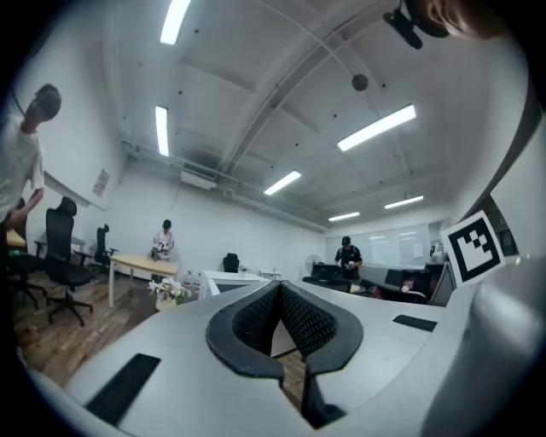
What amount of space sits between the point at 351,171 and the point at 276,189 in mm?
2390

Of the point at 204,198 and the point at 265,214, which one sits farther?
the point at 265,214

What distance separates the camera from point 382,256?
166.51 inches

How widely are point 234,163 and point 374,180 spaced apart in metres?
4.639

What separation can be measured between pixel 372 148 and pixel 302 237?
4.242 m

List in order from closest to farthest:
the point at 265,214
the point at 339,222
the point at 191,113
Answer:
the point at 191,113 < the point at 265,214 < the point at 339,222

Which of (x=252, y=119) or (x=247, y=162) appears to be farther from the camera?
(x=247, y=162)

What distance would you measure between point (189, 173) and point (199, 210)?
114.3 cm

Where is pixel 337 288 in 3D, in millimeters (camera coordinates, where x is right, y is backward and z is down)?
(648, -1170, 732)

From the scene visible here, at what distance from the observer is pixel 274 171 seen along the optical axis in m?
3.866

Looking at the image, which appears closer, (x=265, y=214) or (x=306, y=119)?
(x=306, y=119)

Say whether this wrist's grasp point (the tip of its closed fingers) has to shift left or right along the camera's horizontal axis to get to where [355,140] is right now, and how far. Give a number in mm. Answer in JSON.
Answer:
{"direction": "right", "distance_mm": 1200}

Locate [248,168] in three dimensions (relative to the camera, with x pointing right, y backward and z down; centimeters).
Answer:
(-81.3, -380.4, -152.4)

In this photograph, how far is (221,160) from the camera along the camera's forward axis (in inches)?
127.02

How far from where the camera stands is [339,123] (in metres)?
2.124

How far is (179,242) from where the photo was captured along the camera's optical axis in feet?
10.238

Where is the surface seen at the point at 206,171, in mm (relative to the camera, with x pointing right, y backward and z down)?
(-1842, -3151, -1241)

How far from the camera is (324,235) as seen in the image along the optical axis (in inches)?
258.19

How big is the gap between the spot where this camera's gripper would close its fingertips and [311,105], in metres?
2.824

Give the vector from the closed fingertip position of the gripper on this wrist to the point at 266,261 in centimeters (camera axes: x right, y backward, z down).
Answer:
(-30.9, -438.5, 152.6)

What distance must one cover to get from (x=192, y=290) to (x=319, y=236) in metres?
5.790

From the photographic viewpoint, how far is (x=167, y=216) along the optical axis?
9.999 ft

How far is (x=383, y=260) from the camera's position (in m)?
4.163

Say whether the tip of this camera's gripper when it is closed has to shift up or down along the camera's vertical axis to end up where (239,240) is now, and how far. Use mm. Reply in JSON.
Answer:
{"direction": "down", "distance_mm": 688}

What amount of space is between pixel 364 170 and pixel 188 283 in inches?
240.91

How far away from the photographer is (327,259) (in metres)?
5.908

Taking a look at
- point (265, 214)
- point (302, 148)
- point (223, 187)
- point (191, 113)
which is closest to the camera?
point (191, 113)
